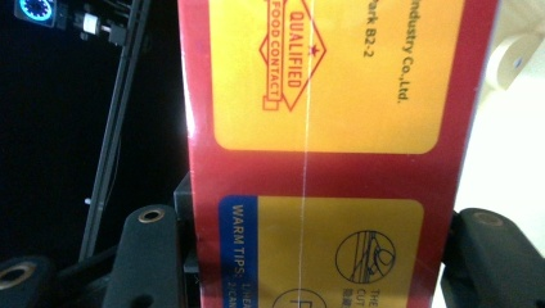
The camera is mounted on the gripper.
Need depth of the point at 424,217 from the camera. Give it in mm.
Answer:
66 mm or so.
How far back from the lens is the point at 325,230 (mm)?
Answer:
About 69 mm from the camera.
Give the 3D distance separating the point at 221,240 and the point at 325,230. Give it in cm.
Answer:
Straight line: 2.7 cm.
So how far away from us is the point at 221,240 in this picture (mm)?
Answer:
I'd say 72 mm.
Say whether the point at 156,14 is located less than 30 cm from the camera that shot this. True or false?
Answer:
False
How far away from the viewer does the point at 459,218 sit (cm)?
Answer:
Depth: 7.1 cm.
